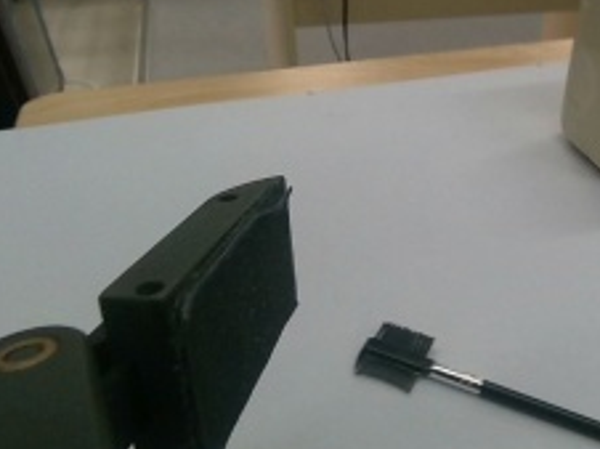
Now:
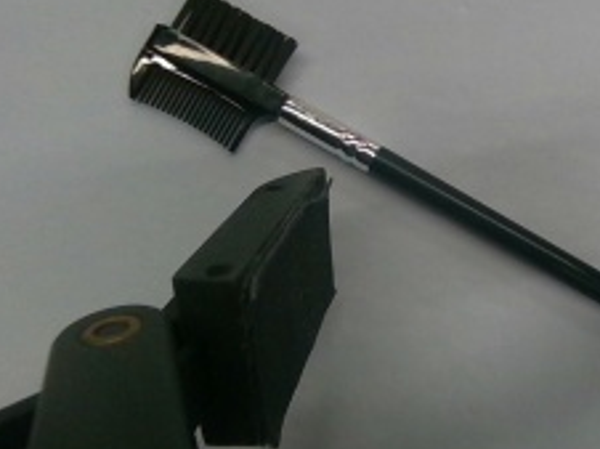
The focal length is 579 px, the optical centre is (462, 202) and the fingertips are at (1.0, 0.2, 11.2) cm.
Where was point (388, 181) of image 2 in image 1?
[492, 398]
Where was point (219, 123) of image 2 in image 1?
[400, 380]
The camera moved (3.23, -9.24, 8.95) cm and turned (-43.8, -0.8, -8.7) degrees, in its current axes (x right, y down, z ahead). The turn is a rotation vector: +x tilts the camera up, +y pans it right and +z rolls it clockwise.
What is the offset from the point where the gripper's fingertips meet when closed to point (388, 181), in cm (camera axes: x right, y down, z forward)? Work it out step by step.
Same point in image 1: (492, 398)
Lens distortion: small
With the camera's turn undone = (492, 398) rotated by (43.8, 0.8, 8.7) degrees = (507, -64)
Shift in y = -64 - 181 = -245 px
Pixels from centre = -64 - 202 = -266 px
Depth = (focal length · move down - pixels from centre · move ahead) / shift = (579 · (-9.24) - (-266) · 8.95) / (-245) = (-5349.96 - (-2380.7)) / (-245) = -2969.26 / (-245) = 12.1 cm
Right of the camera = (x - centre x) · depth / focal length = (388 - 462) · 12.1 / 579 = -1.5 cm
Down from the camera = (y - centre y) · depth / focal length = (181 - 202) · 12.1 / 579 = -0.4 cm
Offset = (right, down, depth) - fingertips = (-1.5, -0.4, 12.1) - (1.0, 0.2, 11.2) = (-2.5, -0.6, 0.9) cm
Between the fingers? maybe
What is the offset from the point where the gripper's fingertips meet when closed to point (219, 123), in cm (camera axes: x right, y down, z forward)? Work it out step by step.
Same point in image 1: (400, 380)
Lens distortion: small
With the camera's turn undone = (400, 380) rotated by (43.8, 0.8, 8.7) degrees = (413, -100)
Shift in y = -100 - 123 = -223 px
Pixels from centre = -100 - 202 = -302 px
Depth = (focal length · move down - pixels from centre · move ahead) / shift = (579 · (-9.24) - (-302) · 8.95) / (-223) = (-5349.96 - (-2702.9)) / (-223) = -2647.06 / (-223) = 11.9 cm
Right of the camera = (x - centre x) · depth / focal length = (219 - 462) · 11.9 / 579 = -5.0 cm
Down from the camera = (y - centre y) · depth / focal length = (123 - 202) · 11.9 / 579 = -1.6 cm
Offset = (right, down, depth) - fingertips = (-5.0, -1.6, 11.9) - (1.0, 0.2, 11.2) = (-6.0, -1.8, 0.7) cm
Between the fingers? no
